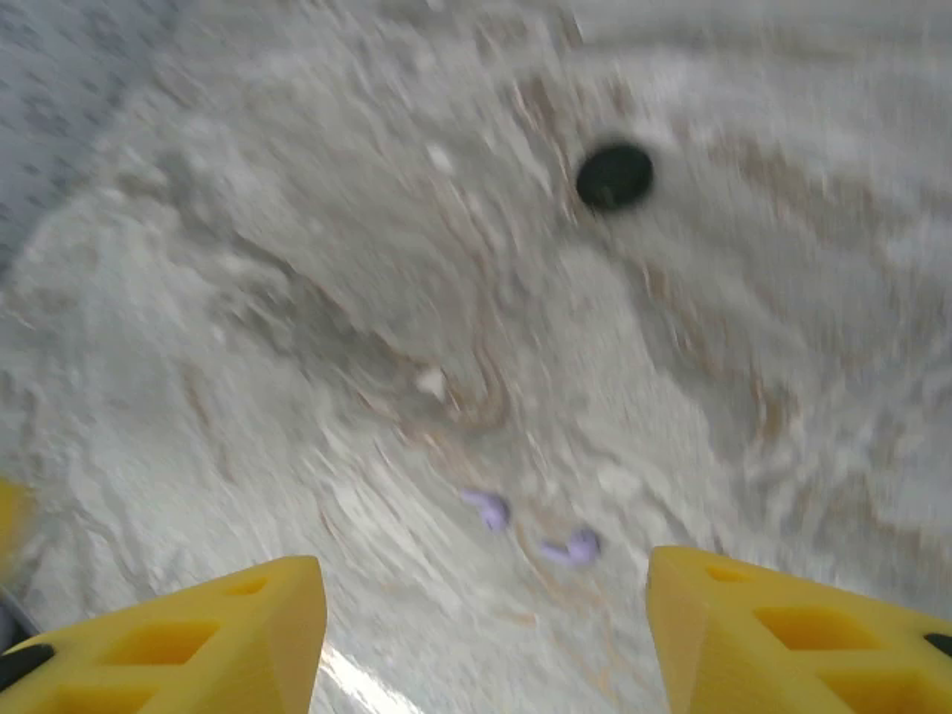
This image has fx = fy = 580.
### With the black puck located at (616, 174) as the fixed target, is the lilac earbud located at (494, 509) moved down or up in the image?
up

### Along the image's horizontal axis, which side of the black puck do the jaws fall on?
left

